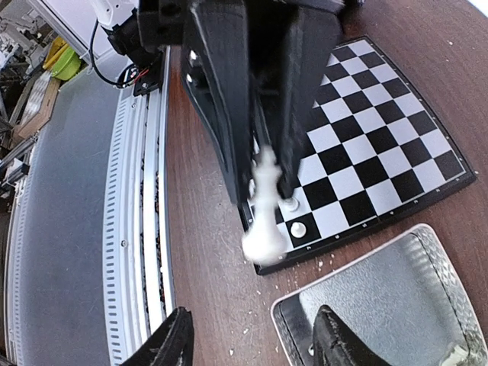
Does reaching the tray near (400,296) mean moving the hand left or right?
right
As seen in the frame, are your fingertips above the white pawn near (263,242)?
no
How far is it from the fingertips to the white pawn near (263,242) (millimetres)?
around 32 millimetres
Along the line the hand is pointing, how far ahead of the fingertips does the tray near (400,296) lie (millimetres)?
around 89 millimetres
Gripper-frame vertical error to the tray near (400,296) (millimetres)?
down: 110 millimetres
